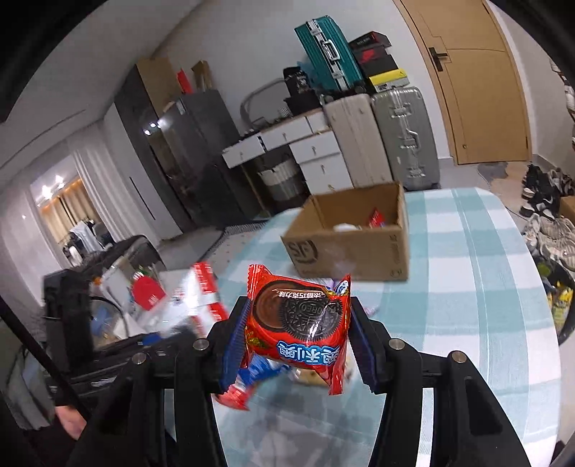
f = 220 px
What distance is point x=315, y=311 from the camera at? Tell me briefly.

Close to 108 millimeters.

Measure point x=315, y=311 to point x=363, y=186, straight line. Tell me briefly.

About 362 millimeters.

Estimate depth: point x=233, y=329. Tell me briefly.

The camera is 88 millimeters from point x=233, y=329.

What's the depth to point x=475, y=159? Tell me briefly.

1415 millimeters, roughly.

